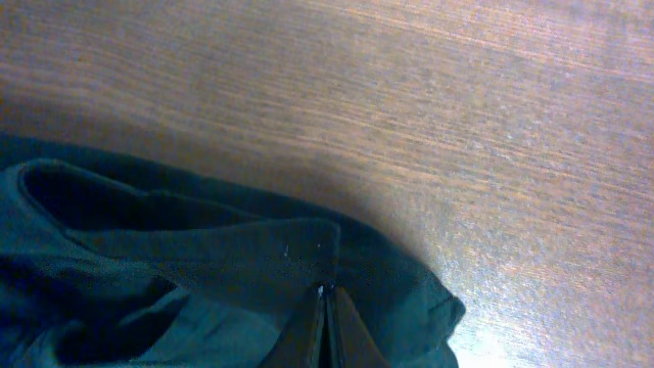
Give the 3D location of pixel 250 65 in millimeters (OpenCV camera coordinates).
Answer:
(-47, -74, 210)

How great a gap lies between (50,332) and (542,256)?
0.955 ft

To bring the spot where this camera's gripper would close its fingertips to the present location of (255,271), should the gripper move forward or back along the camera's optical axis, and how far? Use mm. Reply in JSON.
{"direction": "forward", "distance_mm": 96}

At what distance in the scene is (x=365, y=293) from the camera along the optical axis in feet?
0.627

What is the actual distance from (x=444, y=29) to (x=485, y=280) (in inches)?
6.30

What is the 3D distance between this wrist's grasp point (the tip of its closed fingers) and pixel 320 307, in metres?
0.015

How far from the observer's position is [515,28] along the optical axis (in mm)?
215

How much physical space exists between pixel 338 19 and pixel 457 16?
78 mm

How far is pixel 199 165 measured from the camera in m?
0.202

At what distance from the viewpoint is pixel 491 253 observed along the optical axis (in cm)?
19.7

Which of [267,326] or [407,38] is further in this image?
[407,38]

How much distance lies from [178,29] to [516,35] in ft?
0.722

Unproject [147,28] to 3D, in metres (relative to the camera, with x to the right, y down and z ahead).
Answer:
(-0.114, -0.100, 0.213)

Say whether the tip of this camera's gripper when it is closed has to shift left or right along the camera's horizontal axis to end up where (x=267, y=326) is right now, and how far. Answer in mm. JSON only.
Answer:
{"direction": "left", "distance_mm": 32}

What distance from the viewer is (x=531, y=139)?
0.675ft

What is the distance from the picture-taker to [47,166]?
0.192 metres

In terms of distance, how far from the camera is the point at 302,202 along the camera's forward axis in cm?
19.9

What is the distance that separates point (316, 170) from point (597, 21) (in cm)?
20.9

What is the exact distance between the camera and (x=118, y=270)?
18.9 centimetres

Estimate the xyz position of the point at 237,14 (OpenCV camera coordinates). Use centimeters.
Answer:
(-5.6, -10.9, 21.5)

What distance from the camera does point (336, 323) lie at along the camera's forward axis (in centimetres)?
7.0

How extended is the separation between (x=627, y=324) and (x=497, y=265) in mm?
82

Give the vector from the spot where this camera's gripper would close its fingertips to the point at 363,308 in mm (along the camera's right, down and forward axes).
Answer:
(23, 37, 95)

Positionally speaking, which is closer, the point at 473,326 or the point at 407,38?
the point at 473,326
